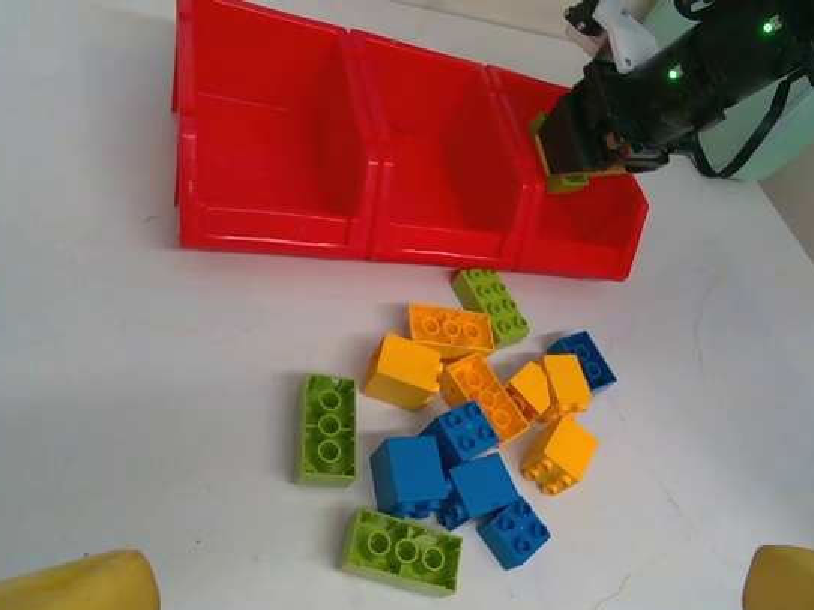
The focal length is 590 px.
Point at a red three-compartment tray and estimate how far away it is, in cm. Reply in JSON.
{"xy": [334, 141], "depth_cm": 43.8}
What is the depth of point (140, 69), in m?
0.440
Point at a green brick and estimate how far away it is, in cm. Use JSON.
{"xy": [394, 552], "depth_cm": 31.7}
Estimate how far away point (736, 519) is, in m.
0.469
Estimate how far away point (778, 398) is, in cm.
57.3
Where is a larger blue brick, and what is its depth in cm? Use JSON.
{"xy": [410, 481], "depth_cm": 33.2}
